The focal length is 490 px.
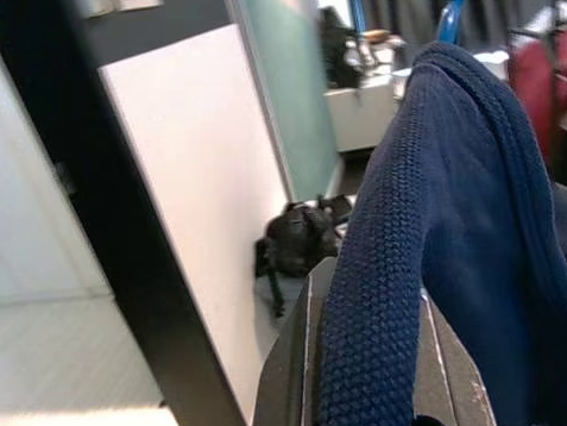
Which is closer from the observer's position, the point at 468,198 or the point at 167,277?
the point at 468,198

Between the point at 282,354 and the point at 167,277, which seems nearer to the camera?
the point at 282,354

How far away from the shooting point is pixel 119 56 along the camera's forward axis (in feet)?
3.024

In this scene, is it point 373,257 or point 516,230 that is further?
point 516,230

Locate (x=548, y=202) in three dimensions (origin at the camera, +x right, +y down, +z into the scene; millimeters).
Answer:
(65, -2, 113)

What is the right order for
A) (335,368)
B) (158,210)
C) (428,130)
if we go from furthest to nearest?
(158,210)
(428,130)
(335,368)

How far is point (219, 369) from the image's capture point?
109.9 centimetres

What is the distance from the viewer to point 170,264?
38.95 inches

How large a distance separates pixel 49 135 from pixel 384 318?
96.6cm

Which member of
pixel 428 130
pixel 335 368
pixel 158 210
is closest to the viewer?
pixel 335 368

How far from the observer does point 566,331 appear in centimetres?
11.4

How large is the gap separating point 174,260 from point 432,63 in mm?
920

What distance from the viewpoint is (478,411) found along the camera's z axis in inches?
2.51

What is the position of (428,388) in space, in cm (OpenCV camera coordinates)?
(2.0, 2.4, 6.4)

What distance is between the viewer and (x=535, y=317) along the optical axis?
0.116 meters

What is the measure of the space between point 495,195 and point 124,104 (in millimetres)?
894

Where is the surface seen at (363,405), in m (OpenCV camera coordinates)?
(0.010, 0.025, 0.062)

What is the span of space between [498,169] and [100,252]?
0.986 metres

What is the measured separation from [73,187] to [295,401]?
0.971 meters

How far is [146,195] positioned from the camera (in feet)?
3.095

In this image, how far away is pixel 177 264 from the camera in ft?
3.280

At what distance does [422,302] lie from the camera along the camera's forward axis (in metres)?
0.071
